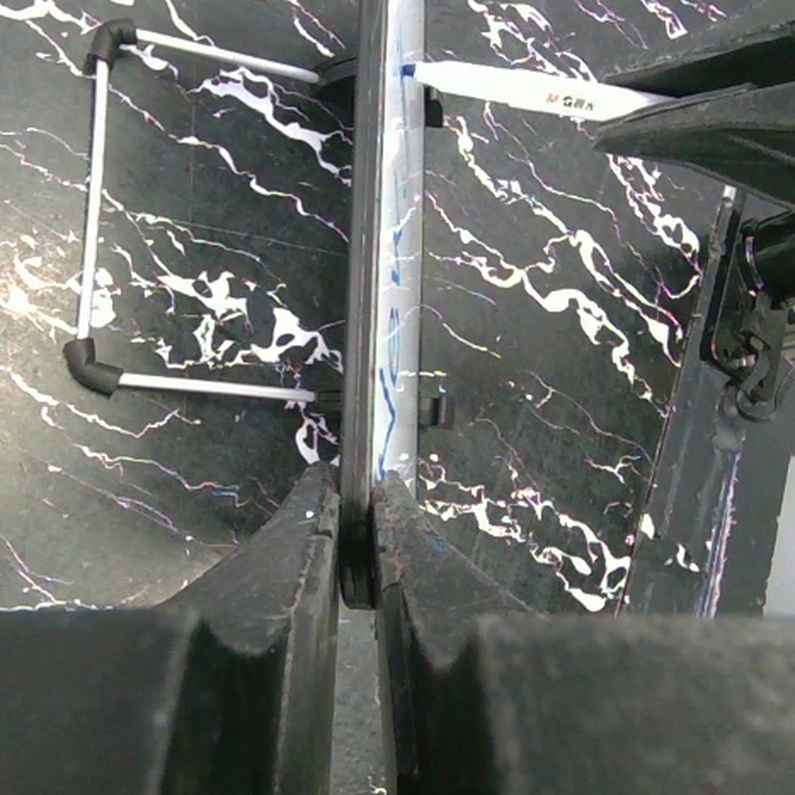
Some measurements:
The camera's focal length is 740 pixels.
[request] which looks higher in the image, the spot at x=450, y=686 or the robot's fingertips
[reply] the robot's fingertips
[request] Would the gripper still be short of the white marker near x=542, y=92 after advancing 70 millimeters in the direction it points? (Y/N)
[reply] Y
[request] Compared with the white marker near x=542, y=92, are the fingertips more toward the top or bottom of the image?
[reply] bottom
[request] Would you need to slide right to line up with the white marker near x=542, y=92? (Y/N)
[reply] Y
